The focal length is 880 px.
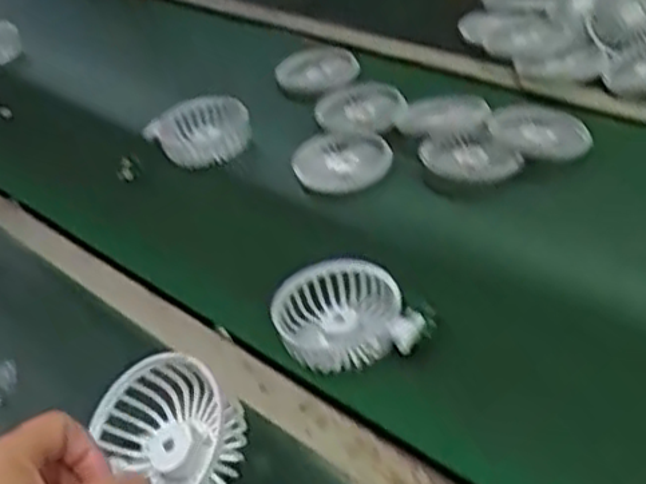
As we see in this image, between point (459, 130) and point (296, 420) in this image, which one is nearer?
point (296, 420)

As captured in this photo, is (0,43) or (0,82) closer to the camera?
(0,82)

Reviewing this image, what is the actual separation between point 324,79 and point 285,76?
4.5 centimetres

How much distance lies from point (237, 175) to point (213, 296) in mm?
177

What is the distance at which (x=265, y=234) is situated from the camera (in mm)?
958

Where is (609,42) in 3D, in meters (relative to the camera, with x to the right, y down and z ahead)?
(0.292, -0.204, 0.893)

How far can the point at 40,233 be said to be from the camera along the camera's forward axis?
2.805 ft

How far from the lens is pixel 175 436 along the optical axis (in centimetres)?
46.3

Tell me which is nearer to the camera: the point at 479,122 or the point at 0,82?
the point at 479,122

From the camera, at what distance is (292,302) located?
66.1 cm

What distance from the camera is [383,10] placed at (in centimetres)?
147.5

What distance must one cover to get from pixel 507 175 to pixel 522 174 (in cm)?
1.3

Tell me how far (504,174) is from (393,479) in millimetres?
338

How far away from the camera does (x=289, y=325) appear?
0.654m

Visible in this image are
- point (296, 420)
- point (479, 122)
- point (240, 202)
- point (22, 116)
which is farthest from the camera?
point (22, 116)

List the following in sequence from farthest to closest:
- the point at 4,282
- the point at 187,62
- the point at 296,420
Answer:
the point at 187,62, the point at 4,282, the point at 296,420

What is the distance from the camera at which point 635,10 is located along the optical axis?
0.905m

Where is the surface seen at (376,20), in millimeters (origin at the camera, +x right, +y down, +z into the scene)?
(90, -372, 1483)

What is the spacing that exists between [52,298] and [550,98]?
1.666 feet

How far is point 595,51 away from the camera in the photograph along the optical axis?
2.929 feet

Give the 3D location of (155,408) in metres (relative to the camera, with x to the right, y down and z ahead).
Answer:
(-0.093, 0.093, 0.493)

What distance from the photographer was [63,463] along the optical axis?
1.488ft

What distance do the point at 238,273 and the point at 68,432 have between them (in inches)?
21.91
